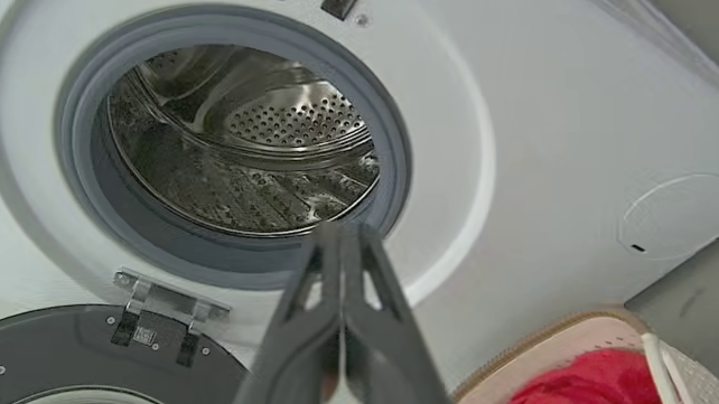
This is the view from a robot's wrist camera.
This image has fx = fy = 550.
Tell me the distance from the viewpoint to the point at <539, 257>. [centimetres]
58.8 centimetres, roughly.

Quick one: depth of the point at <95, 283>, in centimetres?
The camera is 63.7 centimetres from the point at <95, 283>.

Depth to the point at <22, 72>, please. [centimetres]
Close to 45.8 centimetres.

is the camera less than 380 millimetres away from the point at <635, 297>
no

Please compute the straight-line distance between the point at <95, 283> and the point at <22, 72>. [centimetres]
About 27.6 centimetres, straight-line.

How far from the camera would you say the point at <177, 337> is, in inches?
The camera is 24.7 inches from the point at <177, 337>.

